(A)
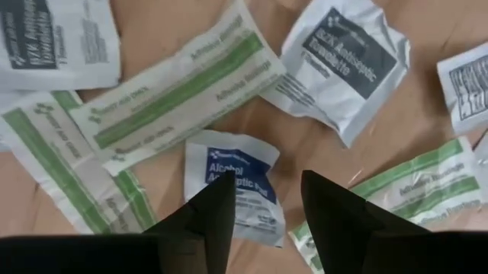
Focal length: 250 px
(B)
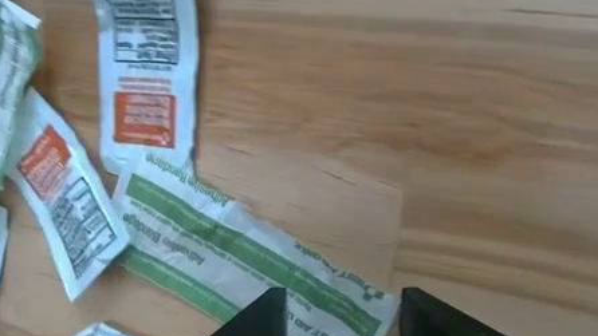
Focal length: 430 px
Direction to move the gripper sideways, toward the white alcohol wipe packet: left.
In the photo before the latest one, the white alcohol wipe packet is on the right.
